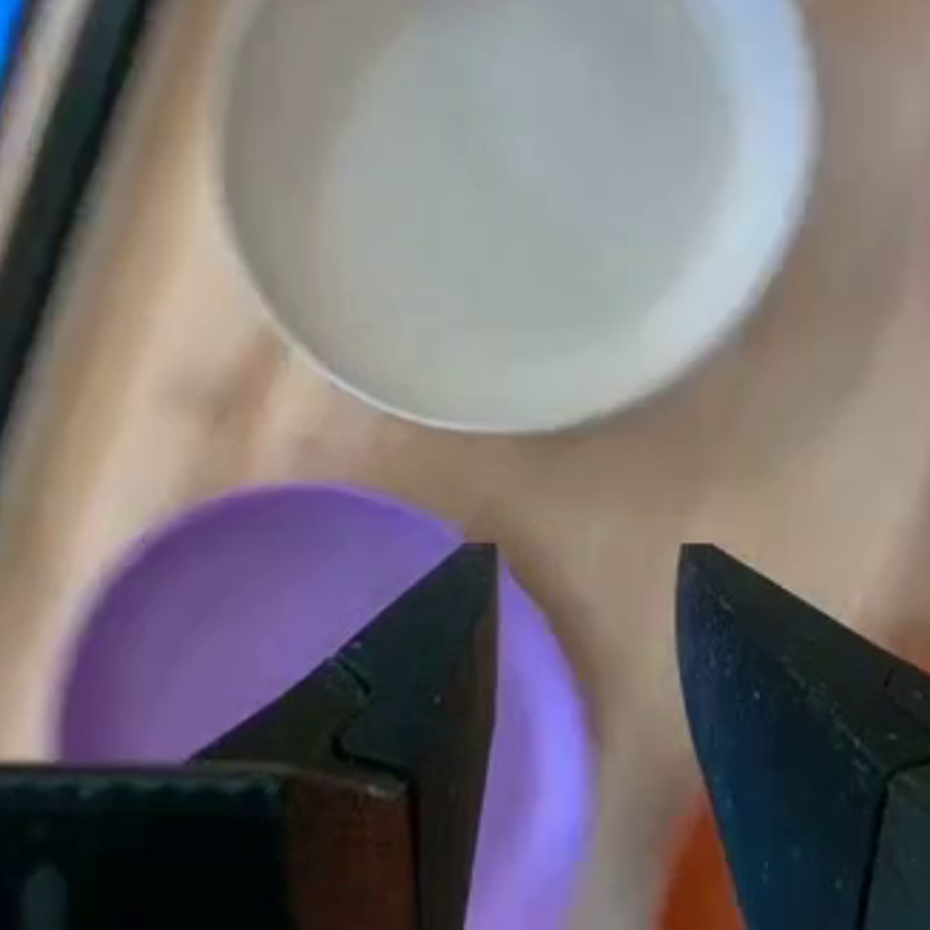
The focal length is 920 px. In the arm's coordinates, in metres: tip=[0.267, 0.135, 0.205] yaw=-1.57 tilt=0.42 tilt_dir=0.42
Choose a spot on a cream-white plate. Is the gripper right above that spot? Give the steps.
Cream-white plate: at (516, 166)
Spot straight below the gripper: (661, 501)
Error right in the image ≈ -0.049 m
Error up in the image ≈ 0.119 m
Image right, in the arm's axes = (cos(yaw), sin(yaw)) = (cos(-1.57), sin(-1.57)) = (0.001, -1.000)
Image up, in the arm's axes = (-sin(yaw), cos(yaw)) = (1.000, 0.001)
Move = error right * image right + error up * image up = -0.049 * (0.001, -1.000) + 0.119 * (1.000, 0.001) = (0.119, 0.049) m
Goal = tip + move = (0.267, 0.135) + (0.119, 0.049) = (0.386, 0.184) m
Distance to move = sqrt(0.119^2 + 0.049^2) = 0.129 m
Lined up (within 0.02 m)? 0.129 >= 0.02, so no
